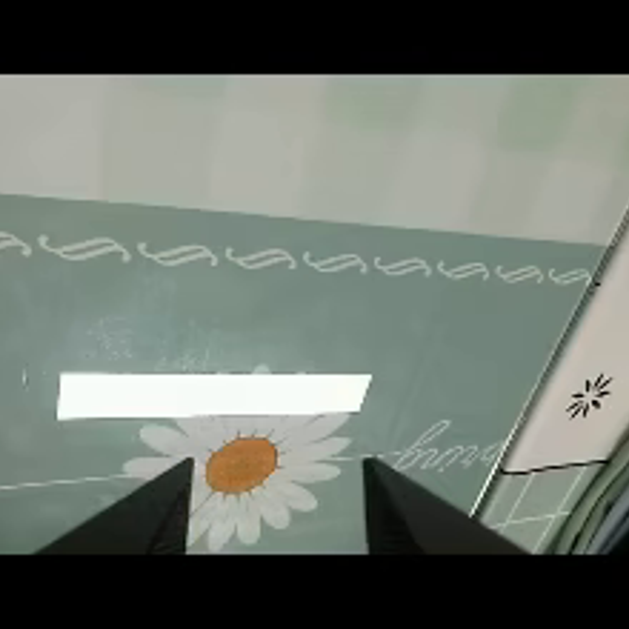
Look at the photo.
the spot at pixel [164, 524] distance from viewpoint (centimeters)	15.4
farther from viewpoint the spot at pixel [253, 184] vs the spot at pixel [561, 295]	spot at pixel [561, 295]
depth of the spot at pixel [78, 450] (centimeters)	29.0
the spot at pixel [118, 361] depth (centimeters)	27.5
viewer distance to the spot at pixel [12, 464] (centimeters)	27.9
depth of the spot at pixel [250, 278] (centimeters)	28.2
